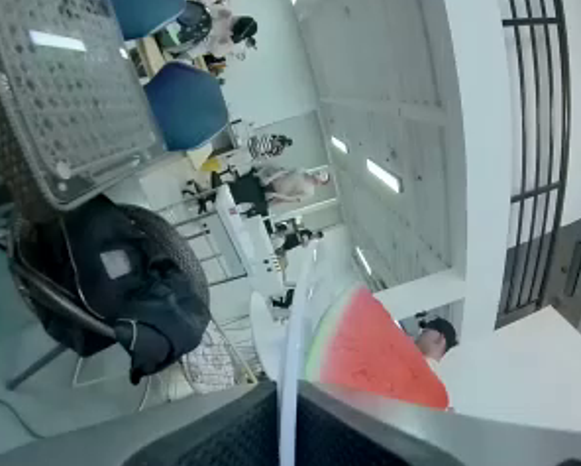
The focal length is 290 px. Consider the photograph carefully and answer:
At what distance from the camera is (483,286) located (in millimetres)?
2567

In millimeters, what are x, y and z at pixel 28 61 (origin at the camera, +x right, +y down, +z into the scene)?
(-238, -160, 194)

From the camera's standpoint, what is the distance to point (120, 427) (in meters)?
0.068

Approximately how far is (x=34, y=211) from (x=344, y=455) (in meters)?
0.286

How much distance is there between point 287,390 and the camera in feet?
0.310

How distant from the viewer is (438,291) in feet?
8.680

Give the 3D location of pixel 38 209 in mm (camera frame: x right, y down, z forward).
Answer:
(-218, -22, 209)

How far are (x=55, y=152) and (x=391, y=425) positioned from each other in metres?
0.319

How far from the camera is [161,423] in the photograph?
2.83 inches

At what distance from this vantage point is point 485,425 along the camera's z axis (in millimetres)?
63

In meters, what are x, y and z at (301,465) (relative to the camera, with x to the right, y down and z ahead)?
(0.005, 0.081, 0.088)

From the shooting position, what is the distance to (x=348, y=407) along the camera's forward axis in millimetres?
81

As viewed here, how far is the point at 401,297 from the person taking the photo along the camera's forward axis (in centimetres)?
270.8

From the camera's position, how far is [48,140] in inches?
8.62
